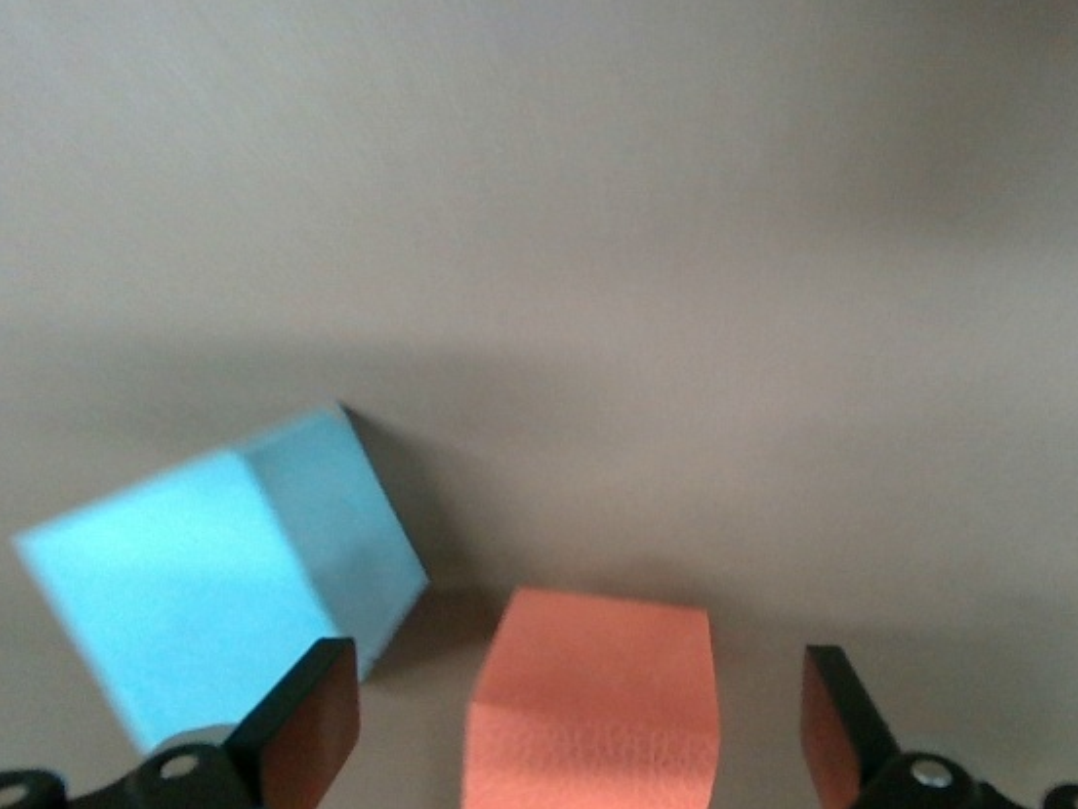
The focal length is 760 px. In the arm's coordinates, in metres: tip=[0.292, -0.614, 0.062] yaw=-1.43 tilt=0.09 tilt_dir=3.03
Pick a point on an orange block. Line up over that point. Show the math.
Orange block: at (594, 720)
Going straight down, the gripper lands at: (599, 563)
Error right in the image ≈ 0.002 m
Error up in the image ≈ -0.012 m
Image right, in the arm's axes = (cos(yaw), sin(yaw)) = (cos(-1.43), sin(-1.43)) = (0.140, -0.990)
Image up, in the arm's axes = (-sin(yaw), cos(yaw)) = (0.990, 0.140)
Move = error right × image right + error up × image up = 0.002 × (0.140, -0.990) + (-0.012) × (0.990, 0.140) = (-0.012, -0.004) m
Target = tip + move = (0.292, -0.614) + (-0.012, -0.004) = (0.280, -0.618) m
Length of the move = √((-0.012)² + (-0.004)²) = 0.013 m
Lined up to begin with (within 0.02 m)? 0.013 < 0.02, so yes
